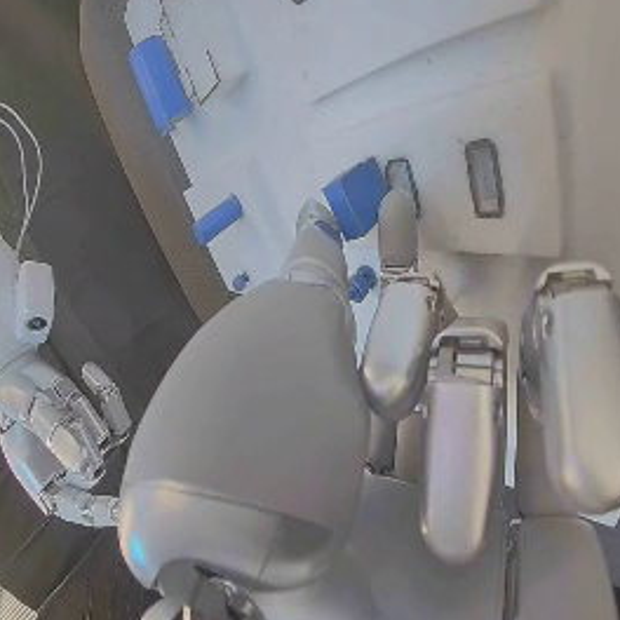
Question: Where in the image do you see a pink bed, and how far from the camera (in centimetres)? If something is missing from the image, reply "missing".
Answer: missing

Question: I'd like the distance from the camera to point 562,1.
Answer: 5.3 centimeters

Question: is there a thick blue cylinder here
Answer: yes

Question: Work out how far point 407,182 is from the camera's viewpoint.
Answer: 11.9 centimeters

